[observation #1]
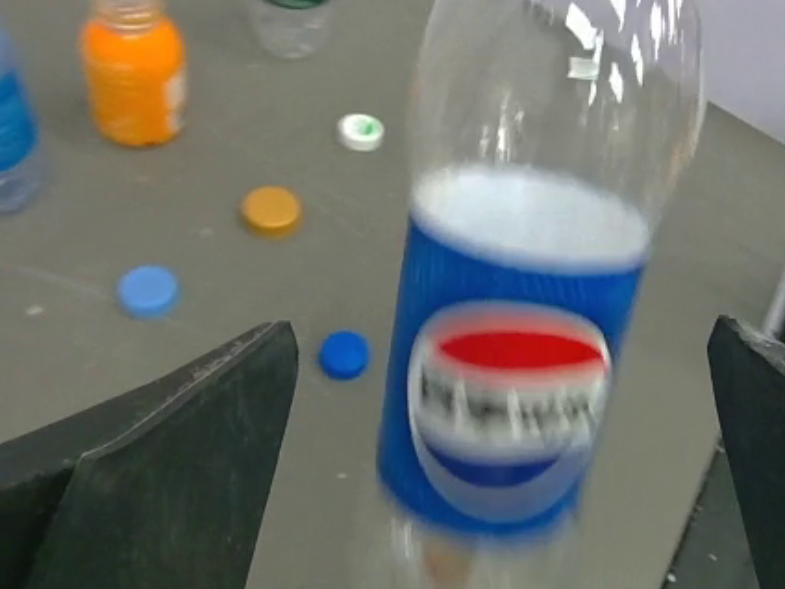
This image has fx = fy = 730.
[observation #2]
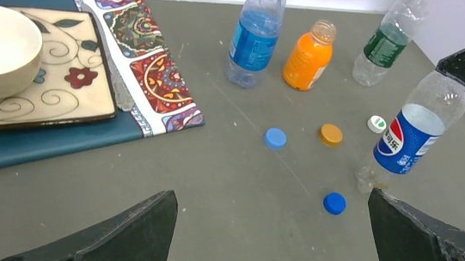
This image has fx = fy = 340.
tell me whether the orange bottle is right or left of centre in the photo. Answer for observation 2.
Right

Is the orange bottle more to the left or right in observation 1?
Left

